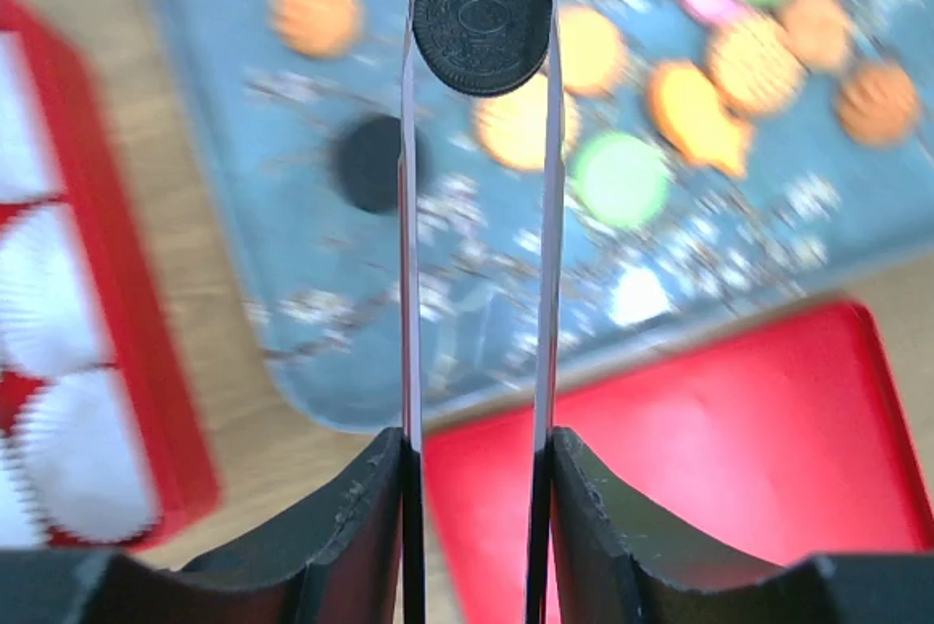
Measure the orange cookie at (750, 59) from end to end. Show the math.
Real size ≈ 4.8 cm
Edge pixels: (732, 25), (778, 110)
Size in the image = √((778 − 732)² + (110 − 25)²) = 97 px
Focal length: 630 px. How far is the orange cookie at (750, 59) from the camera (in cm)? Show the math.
Depth = focal length × real size / size in the image = 630 × 4.8 / 97 = 31.2 cm
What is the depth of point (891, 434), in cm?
33.2
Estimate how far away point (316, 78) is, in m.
0.313
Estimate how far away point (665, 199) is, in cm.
32.2
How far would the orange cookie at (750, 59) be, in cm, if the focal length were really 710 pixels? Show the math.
Depth = focal length × real size / size in the image = 710 × 4.8 / 97 = 35.1 cm
